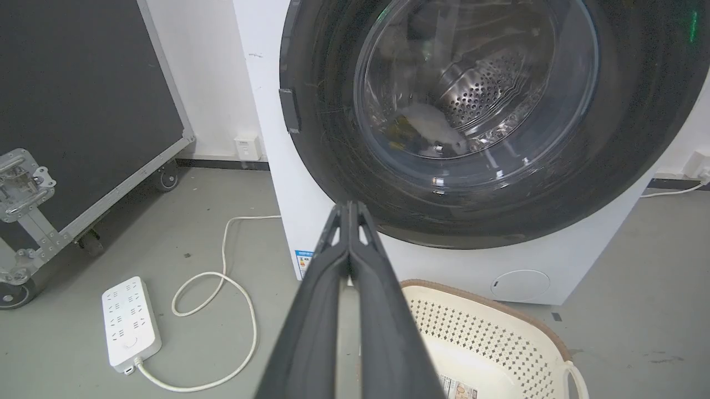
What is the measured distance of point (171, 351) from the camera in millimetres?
582

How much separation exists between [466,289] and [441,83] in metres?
0.445

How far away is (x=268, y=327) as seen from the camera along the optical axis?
614mm

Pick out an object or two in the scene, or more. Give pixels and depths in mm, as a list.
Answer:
- door (620, 183): 340 mm
- black wheeled case (84, 100): 705 mm

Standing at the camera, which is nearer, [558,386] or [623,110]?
[623,110]

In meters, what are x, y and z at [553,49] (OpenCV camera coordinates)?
(0.257, -0.185, 0.333)

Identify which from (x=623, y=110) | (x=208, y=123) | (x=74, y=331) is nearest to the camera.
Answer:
(x=623, y=110)

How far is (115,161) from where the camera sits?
32.08 inches

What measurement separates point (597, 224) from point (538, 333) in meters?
0.211

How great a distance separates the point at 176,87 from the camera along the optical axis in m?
1.026

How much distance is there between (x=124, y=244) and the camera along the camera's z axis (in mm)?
873

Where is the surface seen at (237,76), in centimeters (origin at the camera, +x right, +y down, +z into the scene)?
(-41.9, -42.4, 97.3)

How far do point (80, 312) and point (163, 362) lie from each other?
0.324 meters

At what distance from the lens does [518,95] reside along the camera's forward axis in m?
0.385

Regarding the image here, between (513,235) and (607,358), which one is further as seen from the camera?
(607,358)

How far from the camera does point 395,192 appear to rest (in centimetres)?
44.6

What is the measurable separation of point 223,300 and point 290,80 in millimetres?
583

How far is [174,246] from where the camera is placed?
0.853 m
